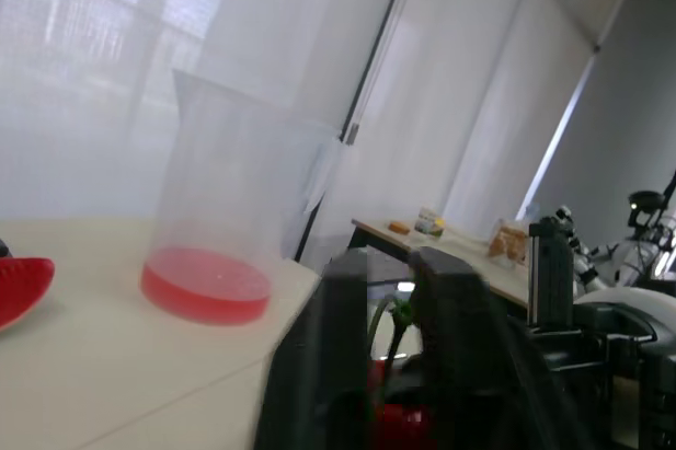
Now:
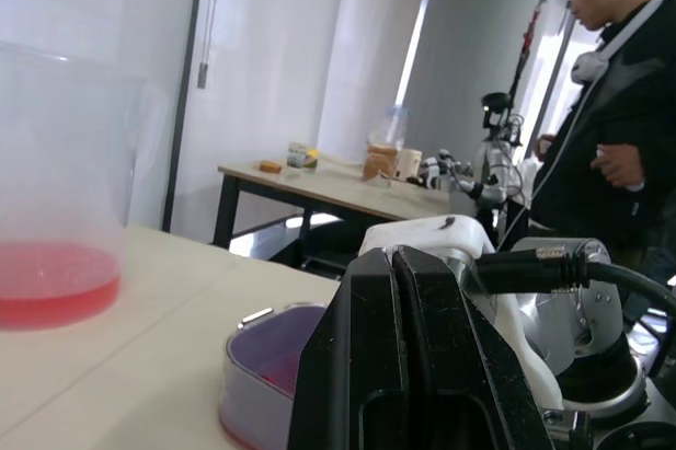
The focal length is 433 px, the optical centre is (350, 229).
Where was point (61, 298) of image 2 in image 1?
[227, 302]
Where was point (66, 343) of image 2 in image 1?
[222, 341]
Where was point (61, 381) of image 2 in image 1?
[218, 371]
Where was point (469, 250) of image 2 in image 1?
moved
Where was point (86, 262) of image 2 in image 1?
[251, 276]
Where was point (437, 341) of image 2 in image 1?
on the gripper
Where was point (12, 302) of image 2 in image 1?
[192, 296]
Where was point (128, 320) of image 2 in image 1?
[271, 335]
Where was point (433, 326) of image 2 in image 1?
on the gripper
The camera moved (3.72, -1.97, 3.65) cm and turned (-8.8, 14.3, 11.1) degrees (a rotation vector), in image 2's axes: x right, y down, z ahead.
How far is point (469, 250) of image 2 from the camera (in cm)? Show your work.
Same point in image 1: it moved, so can't triangulate
Estimated depth ≈ 12.5 cm
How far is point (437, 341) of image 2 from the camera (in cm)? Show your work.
Same point in image 1: it moves with the camera, so can't triangulate
Estimated depth ≈ 6.1 cm
